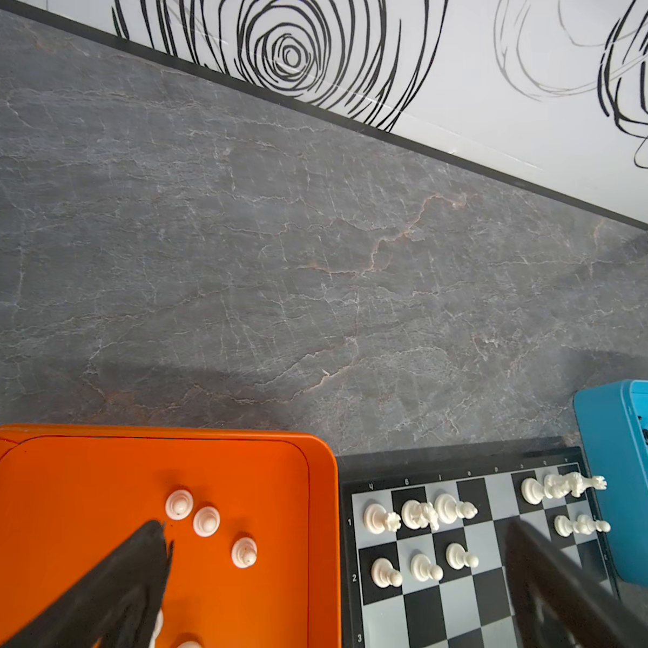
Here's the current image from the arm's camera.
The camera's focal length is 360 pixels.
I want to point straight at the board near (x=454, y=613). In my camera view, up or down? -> down
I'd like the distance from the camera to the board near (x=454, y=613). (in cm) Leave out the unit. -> 26.2
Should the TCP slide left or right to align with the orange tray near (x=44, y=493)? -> left
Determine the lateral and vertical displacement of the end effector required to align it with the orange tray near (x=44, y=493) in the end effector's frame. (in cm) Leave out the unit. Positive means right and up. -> [-16.2, -7.9]
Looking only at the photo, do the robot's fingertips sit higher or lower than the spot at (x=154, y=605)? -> higher
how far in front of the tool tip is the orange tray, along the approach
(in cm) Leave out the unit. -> 8.4
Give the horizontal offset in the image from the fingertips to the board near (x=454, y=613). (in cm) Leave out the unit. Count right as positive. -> +8.7
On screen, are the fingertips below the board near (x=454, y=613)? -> no
